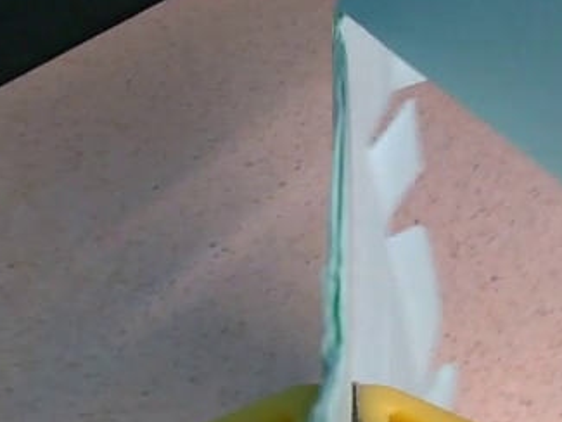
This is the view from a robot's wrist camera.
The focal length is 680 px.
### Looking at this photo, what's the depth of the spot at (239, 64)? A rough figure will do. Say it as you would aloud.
Fifty-nine centimetres.

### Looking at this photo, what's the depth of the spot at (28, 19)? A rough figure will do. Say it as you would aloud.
Fifty-seven centimetres.

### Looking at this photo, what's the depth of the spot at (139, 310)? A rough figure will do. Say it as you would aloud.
Forty-four centimetres.

